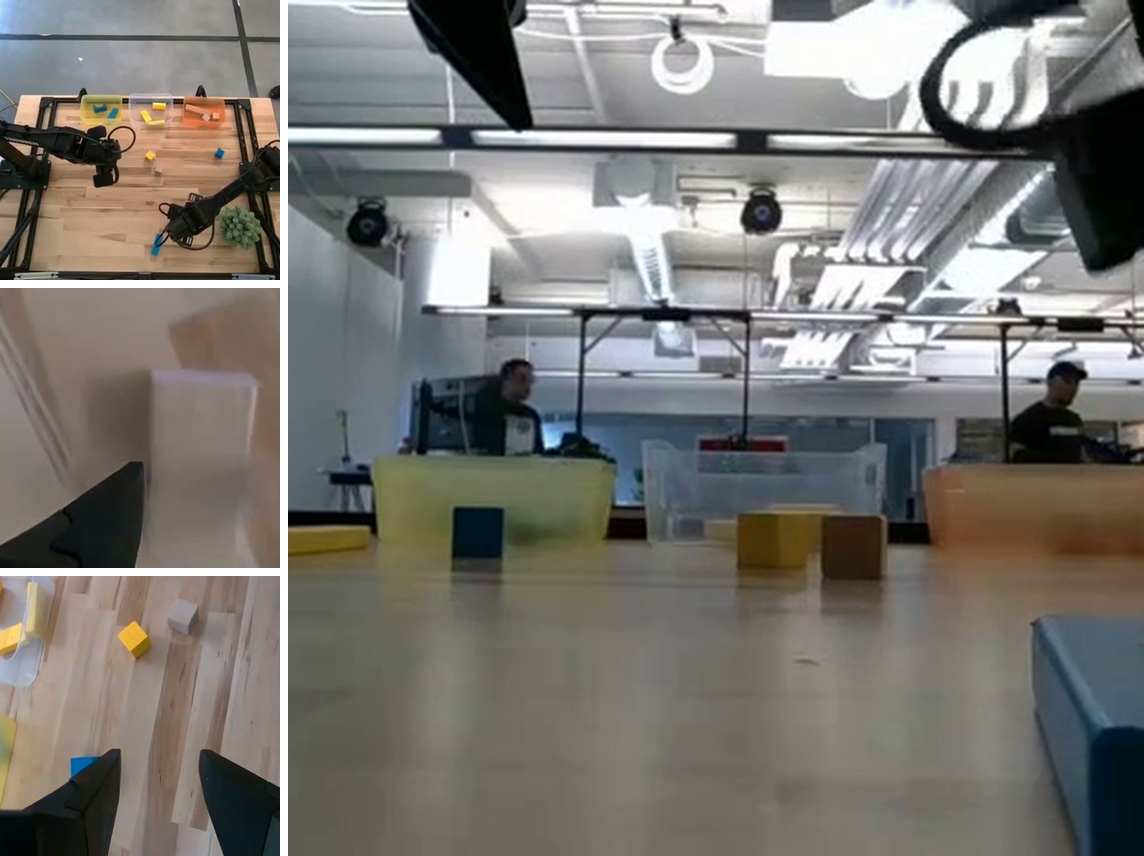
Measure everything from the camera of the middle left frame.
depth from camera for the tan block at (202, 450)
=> 11.2 cm, roughly.
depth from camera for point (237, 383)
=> 10.7 cm, roughly.
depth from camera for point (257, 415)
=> 11.6 cm, roughly.
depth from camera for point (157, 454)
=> 11.4 cm, roughly.
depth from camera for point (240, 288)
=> 10.4 cm, roughly.
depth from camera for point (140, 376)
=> 11.5 cm, roughly.
